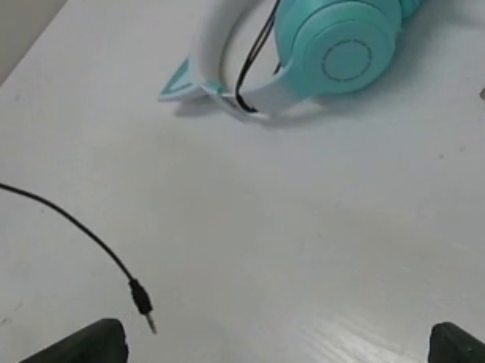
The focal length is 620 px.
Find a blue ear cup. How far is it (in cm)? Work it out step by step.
Position in the image: (338, 16)
Edge pixels: (275, 29), (398, 29)
Apparent size = 398 - 275 = 123 px
Actual size: about 8.1 cm
Depth = focal length * actual size / apparent size = 620 * 8.1 / 123 = 40.8 cm
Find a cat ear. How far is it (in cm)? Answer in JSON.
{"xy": [180, 87], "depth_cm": 49.9}
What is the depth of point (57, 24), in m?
0.692
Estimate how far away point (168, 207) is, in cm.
48.0
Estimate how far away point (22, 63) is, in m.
0.689
